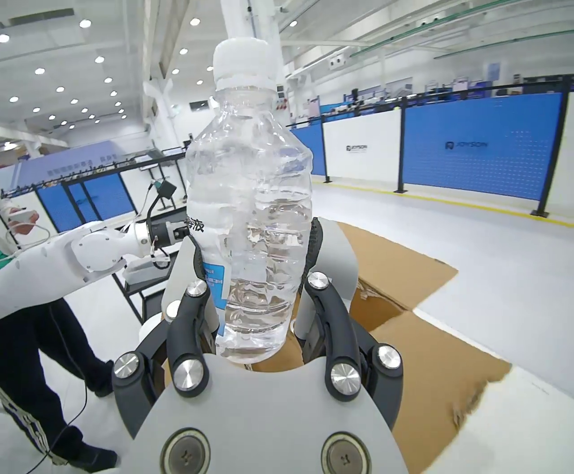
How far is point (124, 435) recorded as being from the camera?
952 mm

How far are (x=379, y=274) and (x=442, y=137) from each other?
2.797 metres

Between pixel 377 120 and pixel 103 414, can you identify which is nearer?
pixel 103 414

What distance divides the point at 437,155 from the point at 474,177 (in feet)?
1.488

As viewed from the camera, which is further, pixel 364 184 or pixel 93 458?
pixel 364 184

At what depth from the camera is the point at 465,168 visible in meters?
2.167

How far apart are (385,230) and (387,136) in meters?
1.559

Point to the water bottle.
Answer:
(250,217)

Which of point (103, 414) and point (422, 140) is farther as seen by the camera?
point (422, 140)

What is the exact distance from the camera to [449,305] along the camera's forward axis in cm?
116.8

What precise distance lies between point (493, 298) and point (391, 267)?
4.461 ft

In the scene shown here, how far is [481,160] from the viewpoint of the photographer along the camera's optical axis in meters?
2.017

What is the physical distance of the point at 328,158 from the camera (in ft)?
12.481

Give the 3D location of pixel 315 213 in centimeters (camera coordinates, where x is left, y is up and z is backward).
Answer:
(-52.1, 21.7, -264.2)

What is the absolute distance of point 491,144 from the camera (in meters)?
1.894

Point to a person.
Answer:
(21, 356)

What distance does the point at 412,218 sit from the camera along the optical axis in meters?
2.114

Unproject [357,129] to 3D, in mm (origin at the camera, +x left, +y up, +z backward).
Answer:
(-1259, 1522, -3106)

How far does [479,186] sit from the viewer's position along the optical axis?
6.921 feet
